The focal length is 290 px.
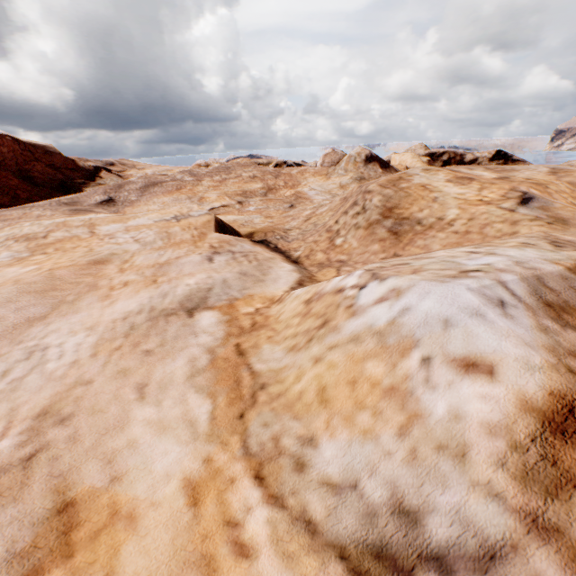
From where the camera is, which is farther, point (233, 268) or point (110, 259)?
point (110, 259)

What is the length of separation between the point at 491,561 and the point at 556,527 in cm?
43

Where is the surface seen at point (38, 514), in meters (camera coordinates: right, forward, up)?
(-1.83, 2.11, -1.66)

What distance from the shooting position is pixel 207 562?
1926 millimetres

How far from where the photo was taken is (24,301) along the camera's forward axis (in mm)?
4691

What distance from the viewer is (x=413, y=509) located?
77.4 inches

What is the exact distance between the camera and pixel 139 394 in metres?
3.04

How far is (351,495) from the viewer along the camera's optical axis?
2152mm

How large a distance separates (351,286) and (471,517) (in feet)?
7.25

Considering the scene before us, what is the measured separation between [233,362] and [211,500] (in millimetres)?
1324

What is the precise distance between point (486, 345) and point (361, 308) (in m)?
1.14

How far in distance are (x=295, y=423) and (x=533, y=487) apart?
1655 millimetres

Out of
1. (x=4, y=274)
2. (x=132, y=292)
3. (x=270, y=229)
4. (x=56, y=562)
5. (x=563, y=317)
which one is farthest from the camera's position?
(x=270, y=229)

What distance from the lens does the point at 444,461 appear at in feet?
6.64

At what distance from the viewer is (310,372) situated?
280 cm

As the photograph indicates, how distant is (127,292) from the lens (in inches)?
194

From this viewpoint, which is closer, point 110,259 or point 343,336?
point 343,336

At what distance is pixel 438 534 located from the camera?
186 cm

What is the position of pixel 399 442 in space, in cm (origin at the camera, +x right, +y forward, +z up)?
(85, 219, -117)

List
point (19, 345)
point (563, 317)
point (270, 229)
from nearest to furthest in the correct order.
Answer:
point (563, 317) < point (19, 345) < point (270, 229)

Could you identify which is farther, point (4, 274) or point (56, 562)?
point (4, 274)

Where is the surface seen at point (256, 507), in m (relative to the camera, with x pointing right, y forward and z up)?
(-0.23, 2.13, -1.62)

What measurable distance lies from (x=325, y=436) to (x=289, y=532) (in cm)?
69
